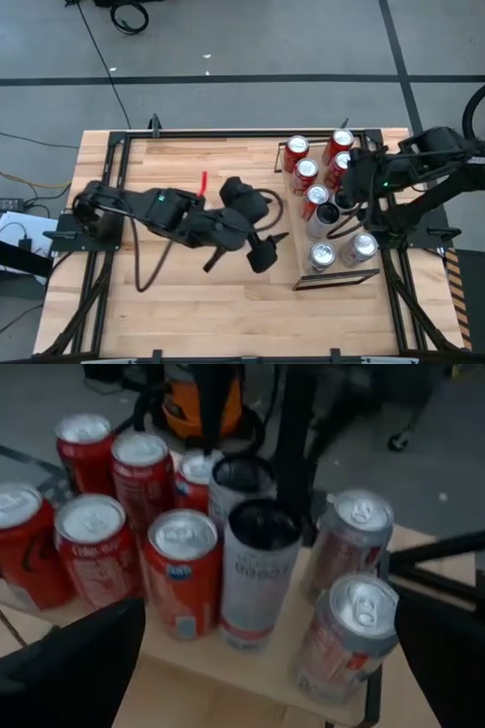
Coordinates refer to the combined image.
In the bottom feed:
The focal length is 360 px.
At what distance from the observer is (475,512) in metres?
2.051

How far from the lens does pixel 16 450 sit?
82.81 inches

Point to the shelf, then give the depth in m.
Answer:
[250,674], 0.344 m

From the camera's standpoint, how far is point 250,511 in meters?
0.269

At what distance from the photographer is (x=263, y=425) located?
2.328m

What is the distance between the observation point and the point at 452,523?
1.974 meters

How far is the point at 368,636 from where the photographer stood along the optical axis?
0.248 meters

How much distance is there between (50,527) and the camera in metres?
0.312

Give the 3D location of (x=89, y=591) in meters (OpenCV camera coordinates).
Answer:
(-0.135, 0.040, 0.315)

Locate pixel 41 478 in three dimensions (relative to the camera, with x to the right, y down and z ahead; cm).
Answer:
(-110.0, -37.1, 196.4)

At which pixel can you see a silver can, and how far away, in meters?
(344,632), 0.255 meters

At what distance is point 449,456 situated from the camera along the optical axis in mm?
2432

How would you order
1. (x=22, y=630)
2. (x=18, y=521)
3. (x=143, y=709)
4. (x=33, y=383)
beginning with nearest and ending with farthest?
(x=18, y=521), (x=143, y=709), (x=22, y=630), (x=33, y=383)

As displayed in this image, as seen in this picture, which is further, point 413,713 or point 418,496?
point 418,496

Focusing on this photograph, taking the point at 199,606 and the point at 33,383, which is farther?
the point at 33,383

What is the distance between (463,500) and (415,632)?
2.401m

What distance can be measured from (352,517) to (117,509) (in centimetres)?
20.8

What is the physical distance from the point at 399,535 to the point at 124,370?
8.664 ft

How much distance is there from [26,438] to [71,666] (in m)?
2.581
